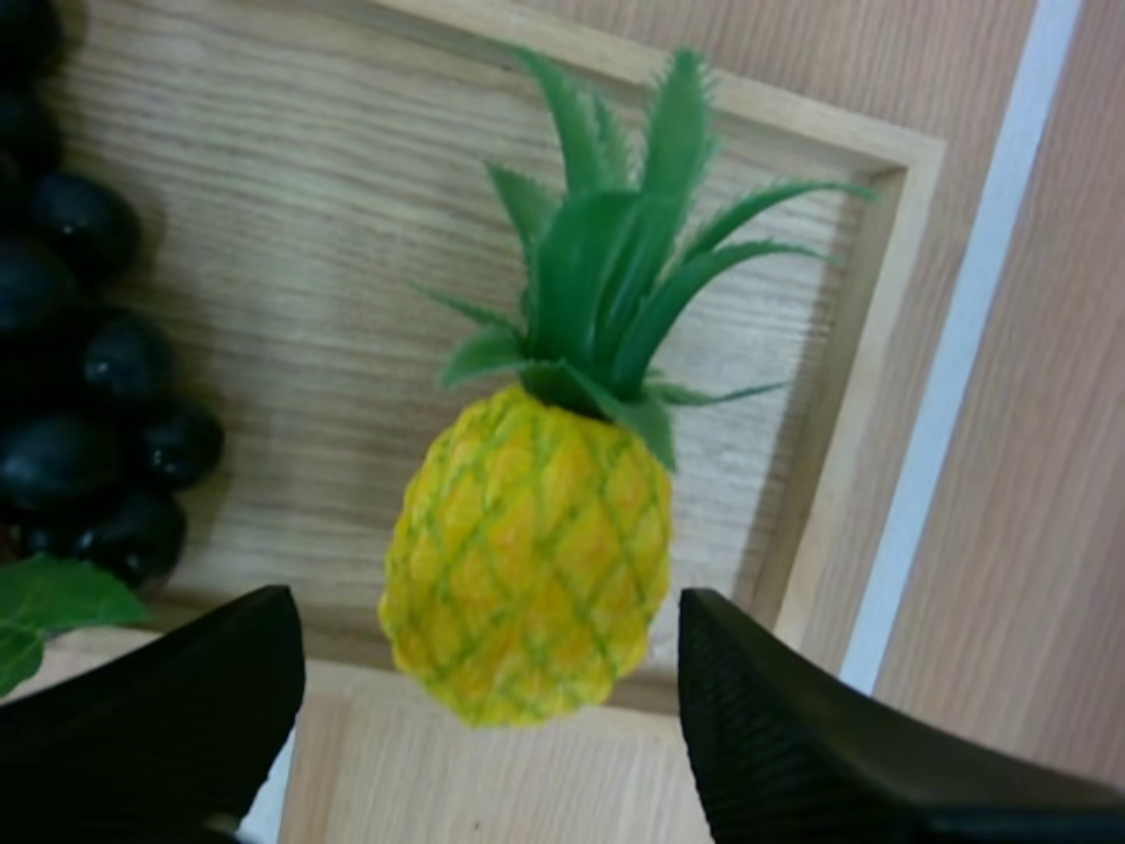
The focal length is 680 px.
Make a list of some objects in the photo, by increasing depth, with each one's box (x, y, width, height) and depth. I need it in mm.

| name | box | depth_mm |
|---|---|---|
| yellow toy pineapple | [380, 51, 478, 675] | 118 |
| black grape bunch | [0, 0, 225, 589] | 128 |
| wooden tray | [49, 0, 895, 663] | 155 |

